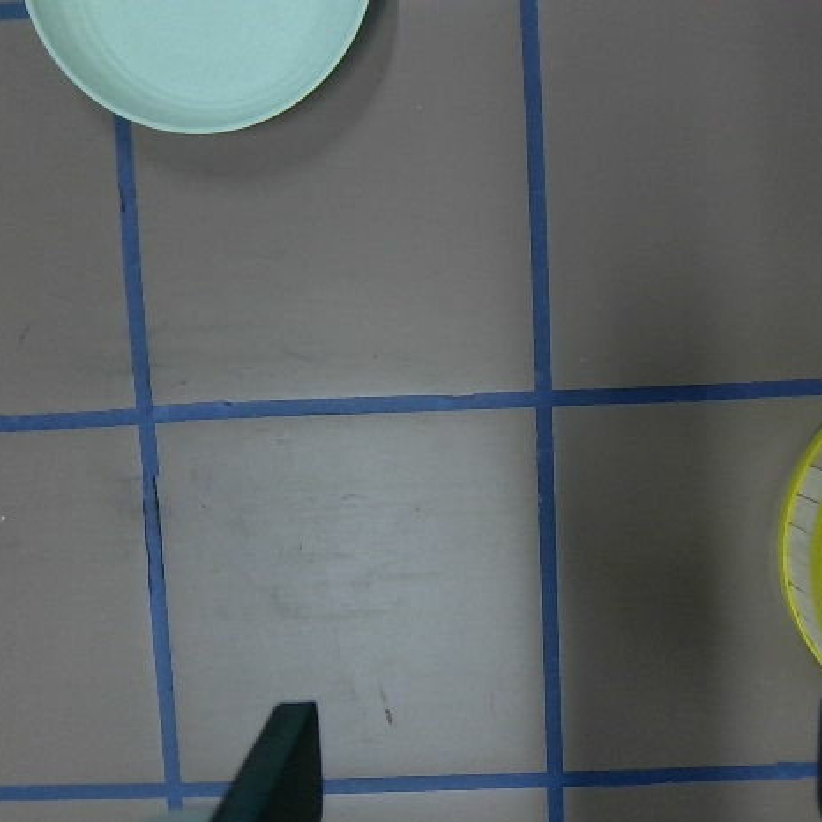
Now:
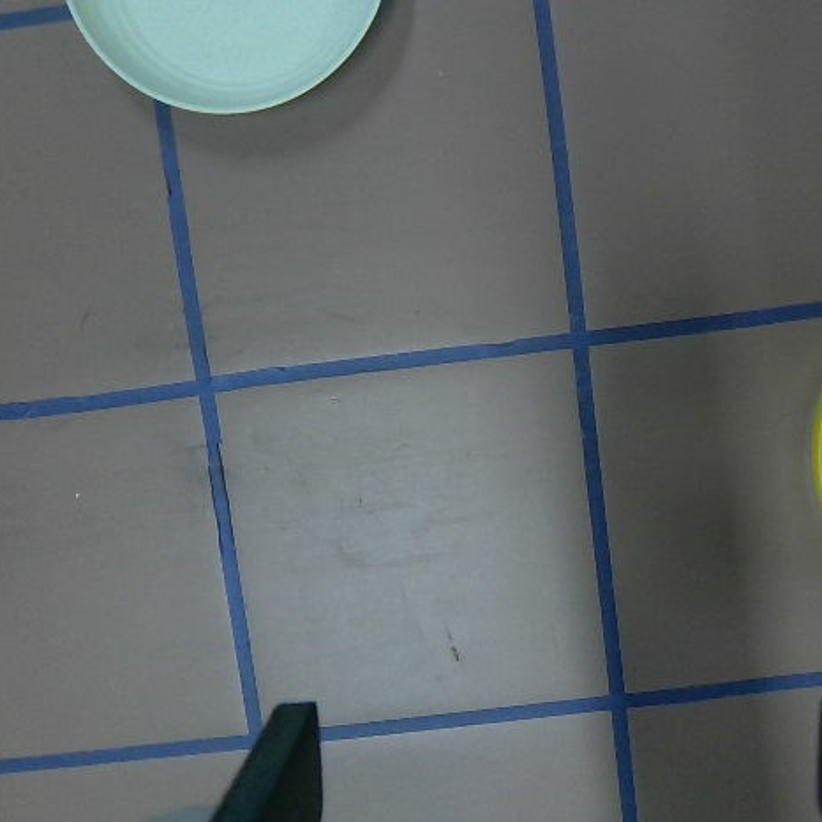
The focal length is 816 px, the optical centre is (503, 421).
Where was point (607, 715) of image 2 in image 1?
[542, 792]
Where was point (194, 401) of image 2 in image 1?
[133, 430]
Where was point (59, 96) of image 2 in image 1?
[13, 97]
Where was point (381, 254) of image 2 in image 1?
[342, 293]
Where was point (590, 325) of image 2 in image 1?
[555, 384]
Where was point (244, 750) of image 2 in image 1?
[158, 799]
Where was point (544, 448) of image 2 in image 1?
[497, 509]
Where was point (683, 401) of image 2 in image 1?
[647, 471]
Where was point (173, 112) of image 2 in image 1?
[132, 125]
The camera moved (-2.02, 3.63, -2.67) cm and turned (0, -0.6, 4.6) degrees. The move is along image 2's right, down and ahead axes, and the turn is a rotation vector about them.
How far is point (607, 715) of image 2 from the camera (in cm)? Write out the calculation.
In image 1: (542, 792)
Lens distortion: small
Corrected for the turn = (542, 792) rotated by (0, 0.6, -4.6) degrees = (580, 788)
Parallax in y = 788 - 715 = 73 px
Pixels from centre = 788 - 421 = 367 px
Depth = (focal length × move down - pixels from centre × move ahead) / parallax = (816 × 3.63 - 367 × (-2.67)) / 73 = (2962.08 - (-979.89)) / 73 = 3941.97 / 73 = 54.0 cm
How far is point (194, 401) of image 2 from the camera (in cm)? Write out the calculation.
In image 1: (133, 430)
Lens distortion: small
Corrected for the turn = (133, 430) rotated by (0, 0.6, -4.6) degrees = (145, 459)
Parallax in y = 459 - 401 = 58 px
Pixels from centre = 459 - 421 = 38 px
Depth = (focal length × move down - pixels from centre × move ahead) / parallax = (816 × 3.63 - 38 × (-2.67)) / 58 = (2962.08 - (-101.46)) / 58 = 3063.54 / 58 = 52.8 cm
